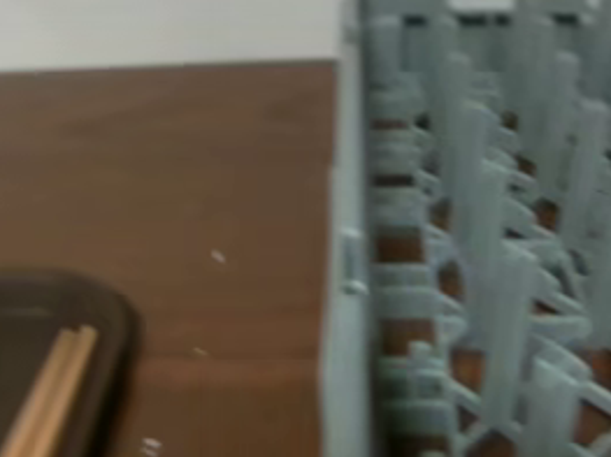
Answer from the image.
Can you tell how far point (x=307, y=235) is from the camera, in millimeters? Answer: 412 mm
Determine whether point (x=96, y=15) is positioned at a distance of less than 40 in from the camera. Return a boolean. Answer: True
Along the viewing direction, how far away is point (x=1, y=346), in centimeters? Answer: 34.6 cm
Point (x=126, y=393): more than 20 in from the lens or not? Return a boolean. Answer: False
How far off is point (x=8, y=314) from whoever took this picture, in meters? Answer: 0.364 m
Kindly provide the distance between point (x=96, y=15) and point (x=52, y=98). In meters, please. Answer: 0.076 m
